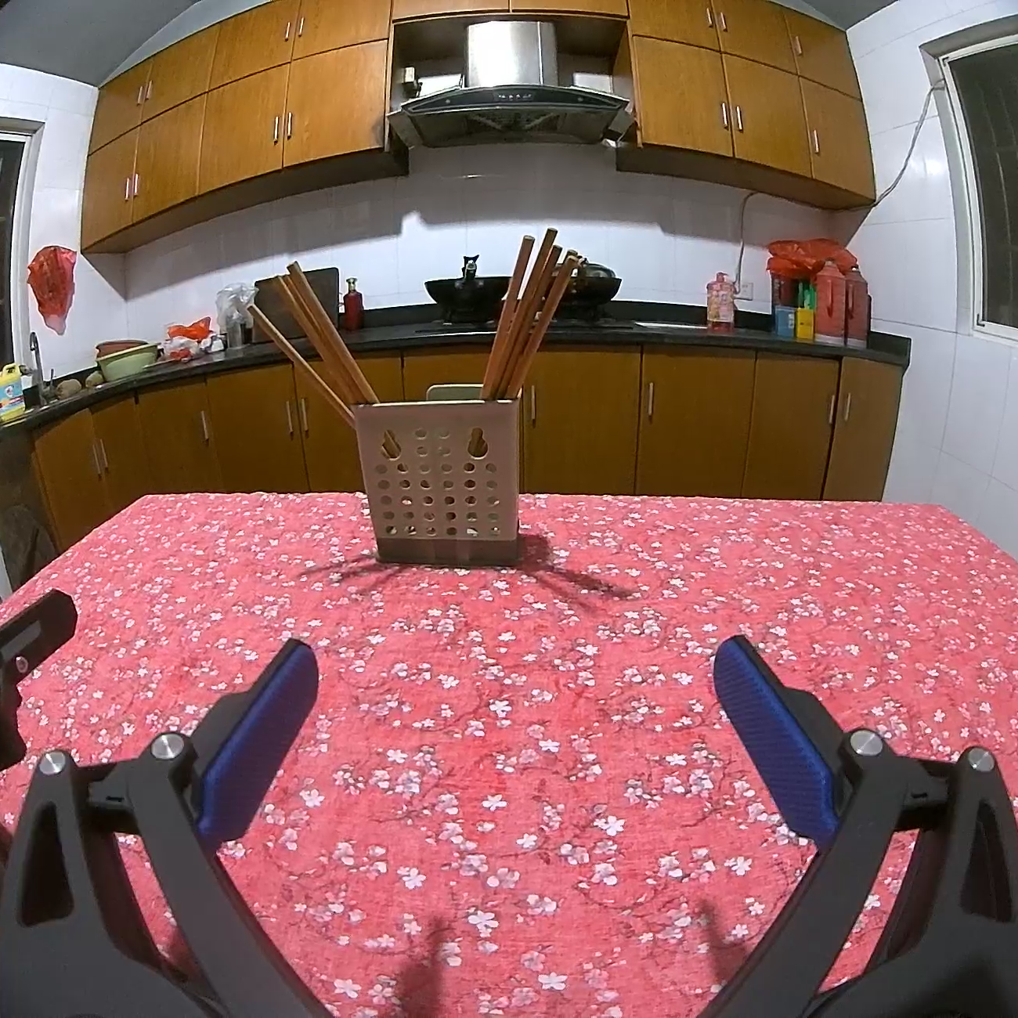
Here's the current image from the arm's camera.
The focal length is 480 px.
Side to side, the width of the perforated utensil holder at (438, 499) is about 12.8 cm.
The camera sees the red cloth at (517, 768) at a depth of 22.2 cm.
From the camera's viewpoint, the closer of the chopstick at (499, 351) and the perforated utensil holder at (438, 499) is the chopstick.
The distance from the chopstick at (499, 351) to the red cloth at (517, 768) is 26.4 cm.
